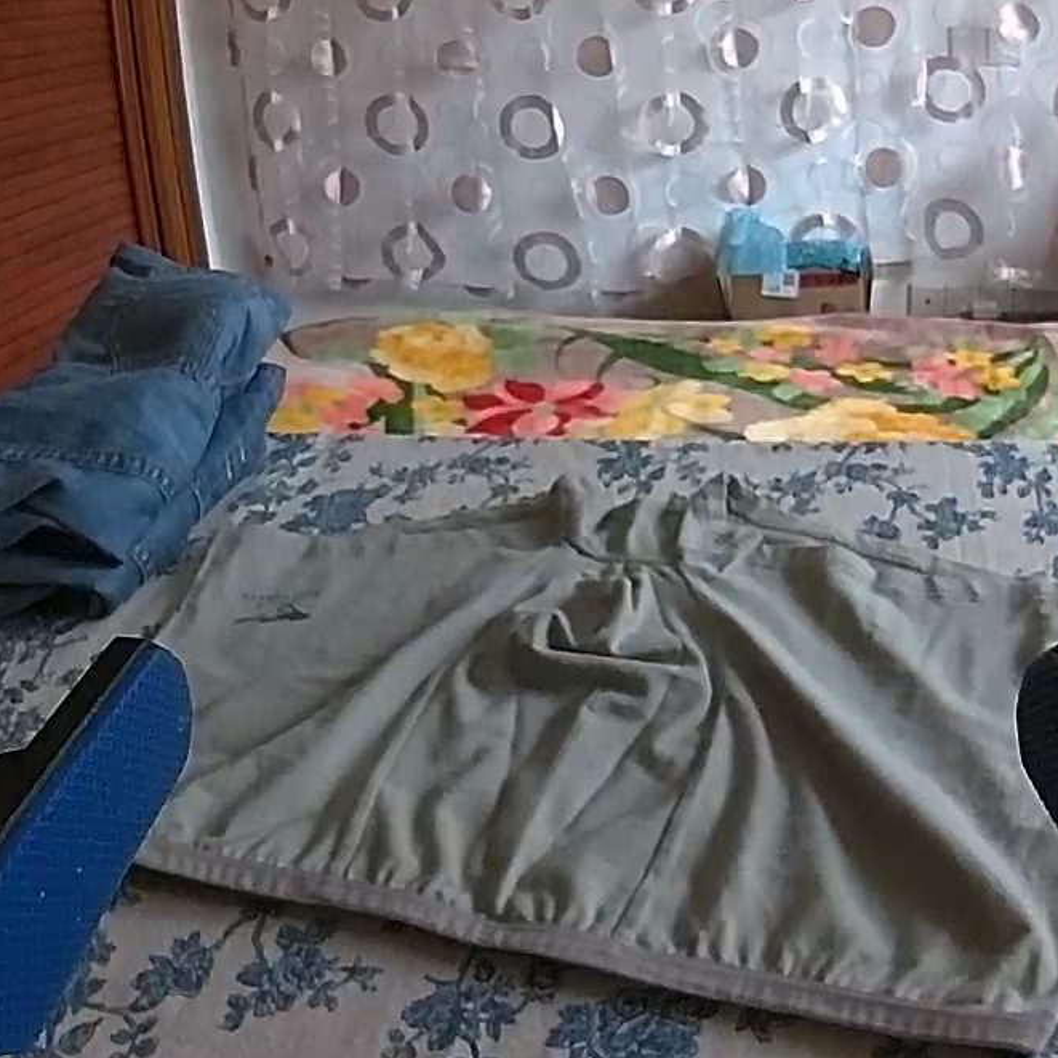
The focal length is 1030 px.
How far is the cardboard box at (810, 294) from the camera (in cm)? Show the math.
True size ≈ 29.5 cm
Edge pixels: (725, 297), (868, 293)
Size in the image = √((868 - 725)² + (297 - 293)²) = 143 px
Depth = focal length · true size / size in the image = 1030 · 29.5 / 143 = 212.5 cm
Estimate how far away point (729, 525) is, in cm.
45.1
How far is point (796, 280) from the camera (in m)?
2.102
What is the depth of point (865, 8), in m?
2.062
